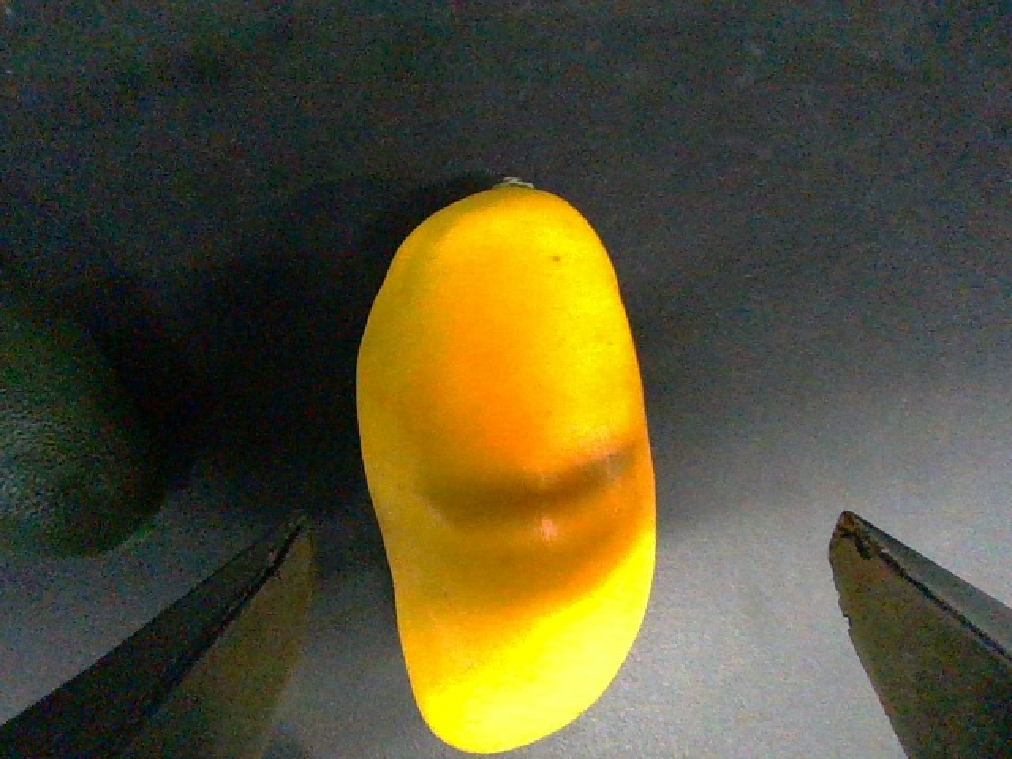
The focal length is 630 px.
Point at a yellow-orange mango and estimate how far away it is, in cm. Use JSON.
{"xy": [506, 476], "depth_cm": 11.0}
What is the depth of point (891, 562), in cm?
8.6
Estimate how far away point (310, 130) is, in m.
0.16
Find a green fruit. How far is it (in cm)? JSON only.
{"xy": [56, 429], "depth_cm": 12.0}
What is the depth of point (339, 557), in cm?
15.7
